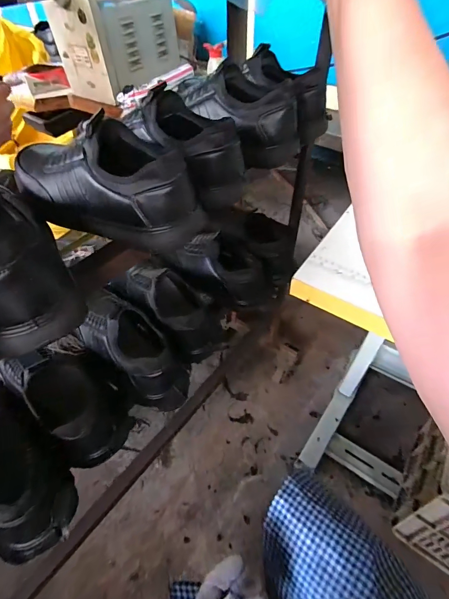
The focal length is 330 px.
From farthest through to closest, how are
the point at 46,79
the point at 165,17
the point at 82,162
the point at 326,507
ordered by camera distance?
the point at 46,79 → the point at 165,17 → the point at 326,507 → the point at 82,162

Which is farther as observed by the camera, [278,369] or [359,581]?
[278,369]

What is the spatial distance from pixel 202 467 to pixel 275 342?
17.53 inches

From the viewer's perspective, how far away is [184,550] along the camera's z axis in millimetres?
900

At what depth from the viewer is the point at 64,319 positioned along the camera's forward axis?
26.7 cm

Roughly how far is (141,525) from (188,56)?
1.489 meters

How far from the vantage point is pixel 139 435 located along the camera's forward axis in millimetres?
1085

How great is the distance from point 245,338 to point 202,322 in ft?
2.101

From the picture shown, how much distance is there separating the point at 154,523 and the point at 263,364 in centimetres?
55.5

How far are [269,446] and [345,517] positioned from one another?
1.823 feet

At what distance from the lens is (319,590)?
1.513 ft

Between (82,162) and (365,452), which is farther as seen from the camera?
(365,452)

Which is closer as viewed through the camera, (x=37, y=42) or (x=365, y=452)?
(x=365, y=452)

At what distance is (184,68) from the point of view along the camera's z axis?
97.5cm

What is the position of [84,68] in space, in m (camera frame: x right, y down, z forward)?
(-0.397, -0.656, 0.907)

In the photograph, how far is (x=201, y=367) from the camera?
1191mm

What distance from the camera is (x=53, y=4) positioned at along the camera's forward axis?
0.794 metres

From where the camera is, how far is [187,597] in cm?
46.2

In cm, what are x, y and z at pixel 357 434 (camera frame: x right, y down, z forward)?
(40.2, 40.6, 102.8)

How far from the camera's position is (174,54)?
98.6cm

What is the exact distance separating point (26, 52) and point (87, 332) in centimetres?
147.0

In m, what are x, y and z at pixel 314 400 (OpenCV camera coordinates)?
(0.306, 0.338, 1.141)

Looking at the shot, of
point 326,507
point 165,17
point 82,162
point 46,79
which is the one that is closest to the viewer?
point 82,162
